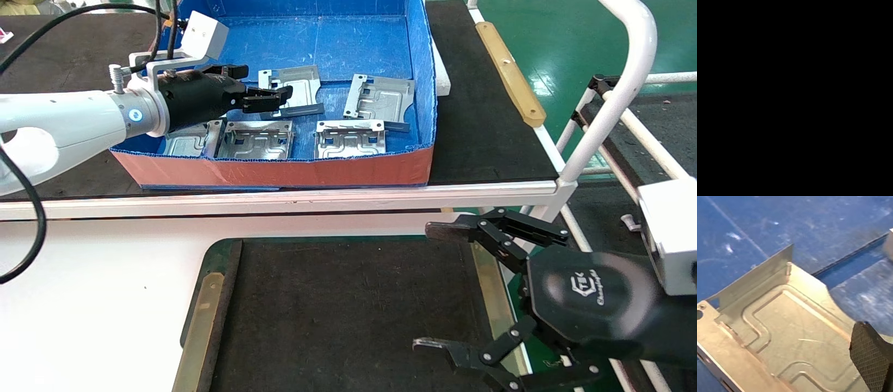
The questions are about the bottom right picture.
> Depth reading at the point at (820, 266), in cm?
25.5 centimetres
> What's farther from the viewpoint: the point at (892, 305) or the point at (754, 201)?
The point at (754, 201)
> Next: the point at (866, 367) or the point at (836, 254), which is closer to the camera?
The point at (866, 367)
